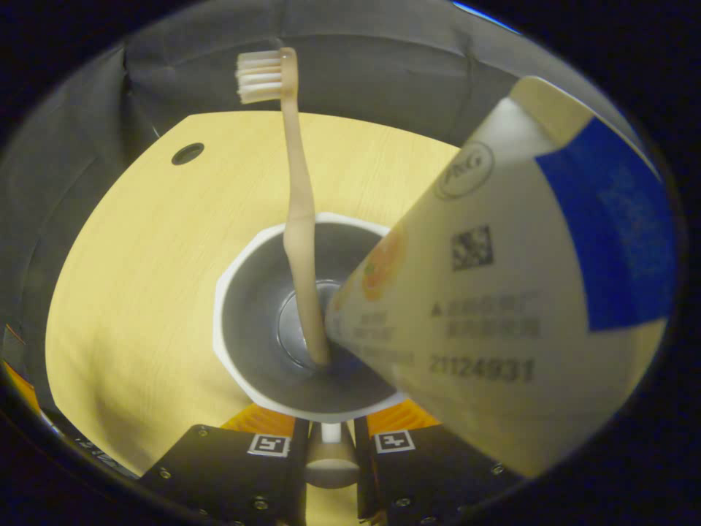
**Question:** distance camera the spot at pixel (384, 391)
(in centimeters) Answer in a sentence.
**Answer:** Measured from the camera, the spot at pixel (384, 391) is 7.6cm away.

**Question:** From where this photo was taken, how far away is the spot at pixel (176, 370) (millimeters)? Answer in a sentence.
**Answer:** The spot at pixel (176, 370) lies at roughly 148mm from the camera.

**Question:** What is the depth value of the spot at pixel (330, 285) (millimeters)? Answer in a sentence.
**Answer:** The depth of the spot at pixel (330, 285) is 143mm.

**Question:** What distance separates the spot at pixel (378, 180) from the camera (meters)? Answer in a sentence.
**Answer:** In this image, the depth of the spot at pixel (378, 180) is roughly 0.250m.

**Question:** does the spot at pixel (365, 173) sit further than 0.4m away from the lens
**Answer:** no

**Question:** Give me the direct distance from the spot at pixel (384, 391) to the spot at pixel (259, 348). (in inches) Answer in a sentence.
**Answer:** Between the spot at pixel (384, 391) and the spot at pixel (259, 348), the distance is 2.4in.

